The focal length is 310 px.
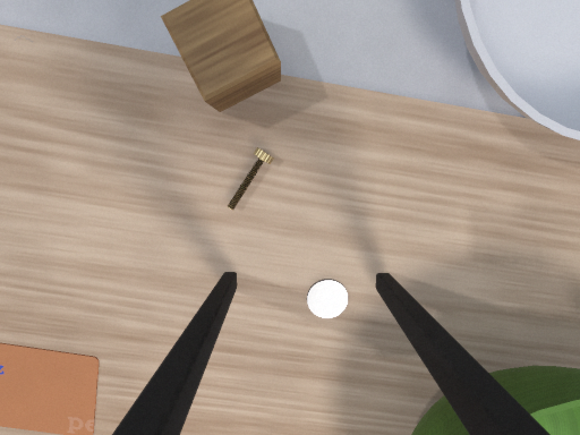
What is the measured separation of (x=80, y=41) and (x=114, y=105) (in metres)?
0.031

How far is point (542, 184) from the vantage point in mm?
160

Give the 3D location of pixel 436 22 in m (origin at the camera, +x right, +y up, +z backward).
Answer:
(0.069, 0.092, -0.146)

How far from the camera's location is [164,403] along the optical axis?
7.4 centimetres

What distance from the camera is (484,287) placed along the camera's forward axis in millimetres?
170

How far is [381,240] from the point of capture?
0.537 feet

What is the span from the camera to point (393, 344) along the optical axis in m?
0.176

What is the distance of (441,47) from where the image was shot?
0.148 m

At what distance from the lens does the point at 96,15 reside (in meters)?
0.141

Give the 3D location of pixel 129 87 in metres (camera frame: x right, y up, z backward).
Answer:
(-0.076, 0.061, -0.146)

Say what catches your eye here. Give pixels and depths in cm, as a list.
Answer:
- block (224, 49): 11.4 cm
- card (48, 390): 17.5 cm
- coin (326, 298): 16.7 cm
- bolt (250, 176): 14.9 cm

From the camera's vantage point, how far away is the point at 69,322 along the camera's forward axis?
0.552 feet
